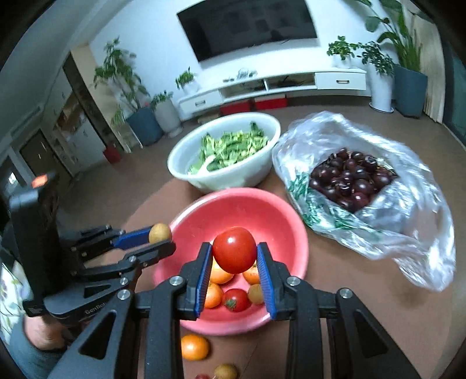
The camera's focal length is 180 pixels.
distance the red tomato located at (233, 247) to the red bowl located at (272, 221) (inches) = 5.3
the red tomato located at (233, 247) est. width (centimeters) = 2.8
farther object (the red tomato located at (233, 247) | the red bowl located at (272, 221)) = red bowl
